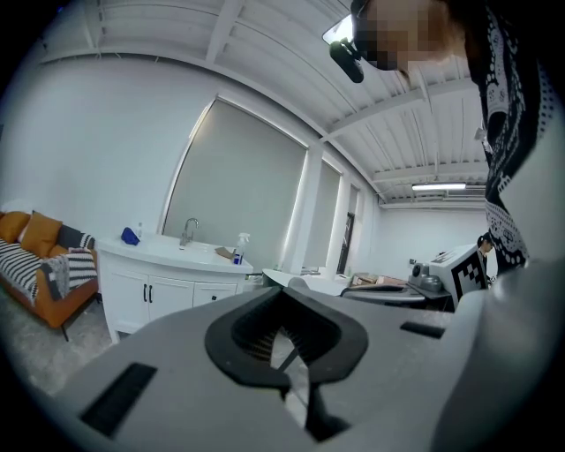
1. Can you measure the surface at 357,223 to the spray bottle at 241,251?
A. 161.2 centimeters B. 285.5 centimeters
B
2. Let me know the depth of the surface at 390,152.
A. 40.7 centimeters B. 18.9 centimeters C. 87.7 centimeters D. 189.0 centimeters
D
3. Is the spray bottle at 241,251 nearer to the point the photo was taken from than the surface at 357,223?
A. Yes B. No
A
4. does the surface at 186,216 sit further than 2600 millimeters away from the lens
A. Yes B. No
B
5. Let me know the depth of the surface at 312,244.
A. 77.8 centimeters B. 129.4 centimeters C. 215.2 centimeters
C
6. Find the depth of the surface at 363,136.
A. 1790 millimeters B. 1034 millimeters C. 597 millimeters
A
